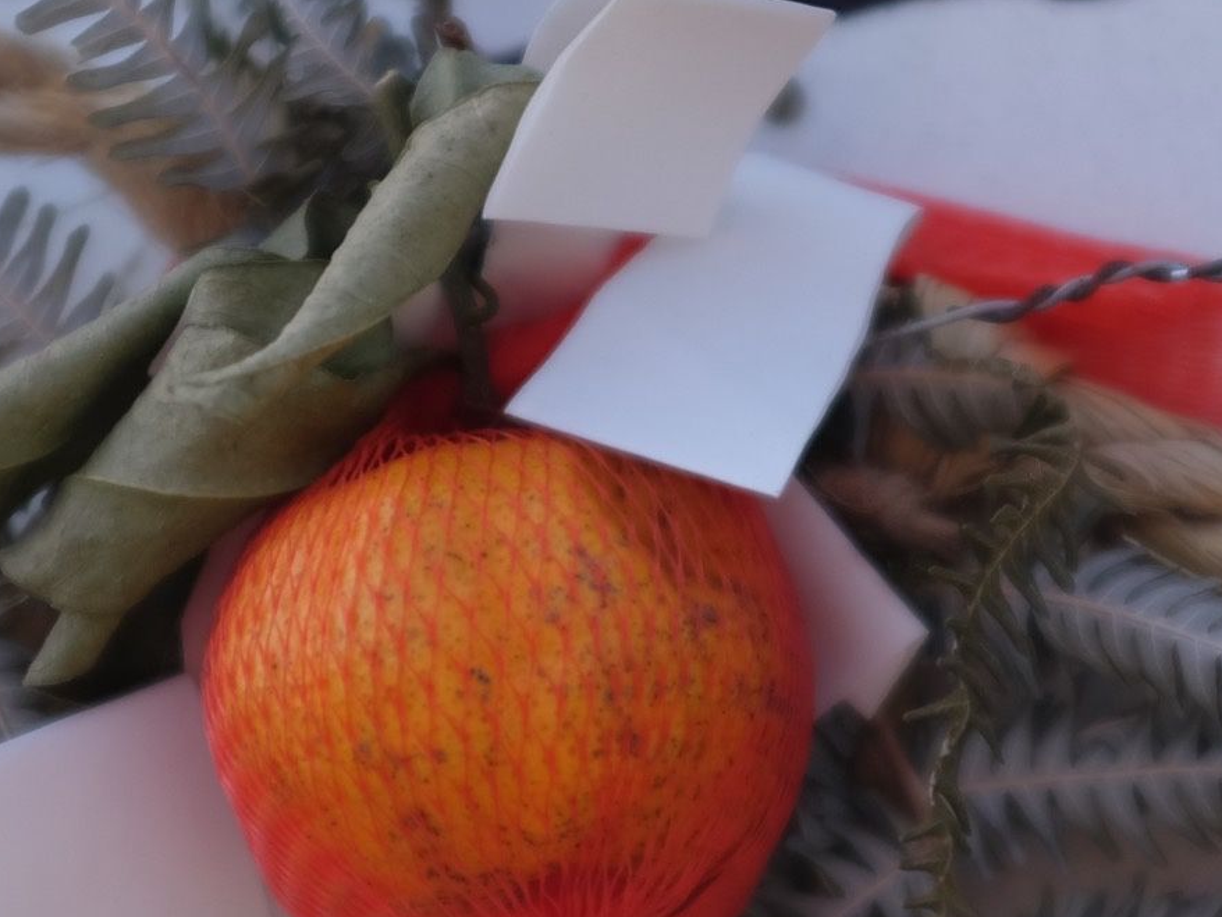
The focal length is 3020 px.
Compute the real length of the green leaf at (x=266, y=373). In mm, please. Format: JSON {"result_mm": 61}
Camera distance of the orange fruit at (x=512, y=704), in mm? Format: JSON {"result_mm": 220}
Camera-to-green leaf at (x=266, y=373) range, in mm? Format: JSON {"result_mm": 229}
